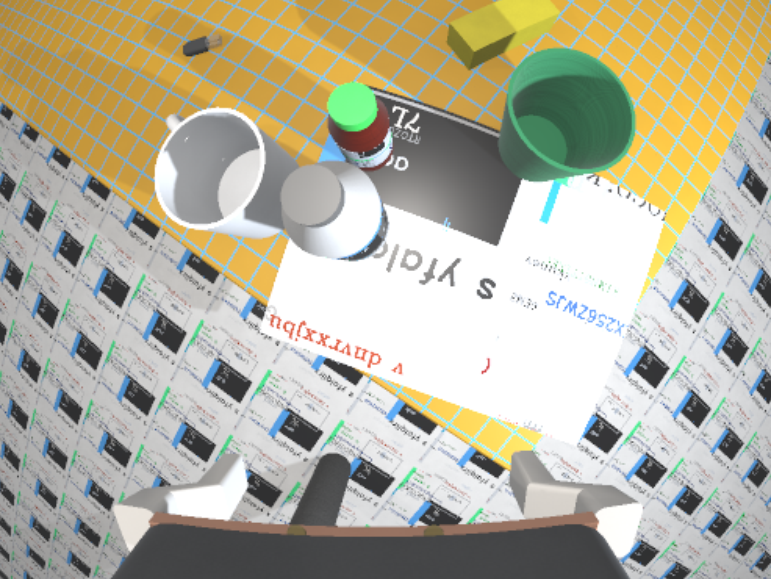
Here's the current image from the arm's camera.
nearest to gripper (the plug | the mug located at x=222, y=174) ... the mug
the bottle located at x=324, y=202 lateral displacement relative to the gripper ... 0.027 m left
fingertip aim correction toward the block ... 0.093 m right, 0.266 m up
gripper-frame in-plane TCP move to the bottle located at x=360, y=125 ... 0.015 m left, 0.154 m up
Cam-frame end effector up/down to face the cup located at x=565, y=116 ... up
